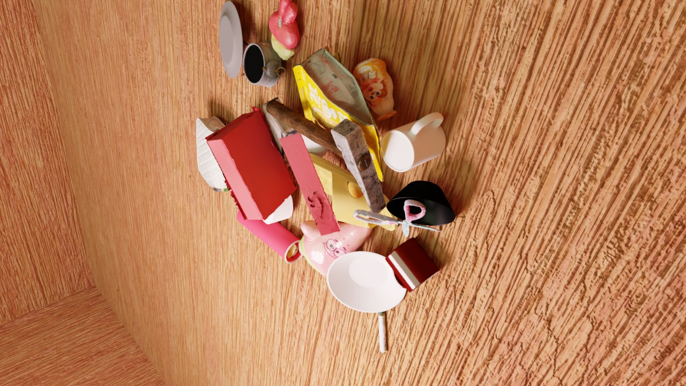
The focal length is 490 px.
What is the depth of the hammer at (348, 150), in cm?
95.4
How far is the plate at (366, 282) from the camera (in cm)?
108.1
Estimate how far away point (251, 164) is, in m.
1.10
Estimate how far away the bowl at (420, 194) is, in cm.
89.4
